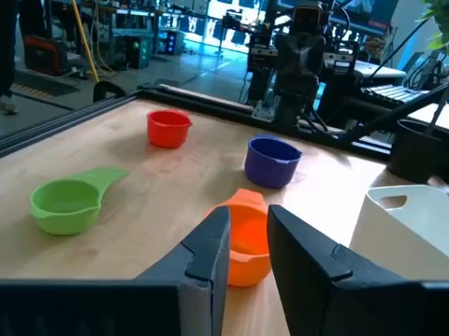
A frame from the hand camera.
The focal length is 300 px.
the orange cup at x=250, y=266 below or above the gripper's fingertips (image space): below
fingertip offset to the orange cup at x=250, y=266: 1 cm right; 11 cm down; 12 cm forward
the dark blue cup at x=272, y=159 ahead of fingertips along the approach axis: 32 cm
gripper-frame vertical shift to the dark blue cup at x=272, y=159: 8 cm down
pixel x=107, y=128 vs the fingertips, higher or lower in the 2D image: higher
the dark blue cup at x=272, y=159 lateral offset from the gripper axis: 6 cm right
